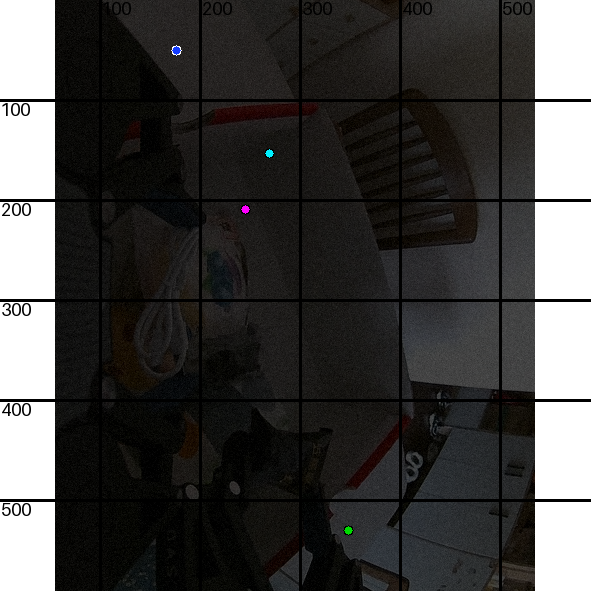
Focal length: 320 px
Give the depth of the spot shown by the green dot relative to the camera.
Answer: 384 mm
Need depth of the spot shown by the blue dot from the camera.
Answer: 228 mm
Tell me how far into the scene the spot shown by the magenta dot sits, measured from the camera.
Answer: 278 mm
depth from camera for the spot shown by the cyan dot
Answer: 244 mm
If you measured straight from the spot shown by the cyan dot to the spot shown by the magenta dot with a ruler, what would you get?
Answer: 58 mm
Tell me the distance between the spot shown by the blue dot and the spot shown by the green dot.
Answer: 657 mm
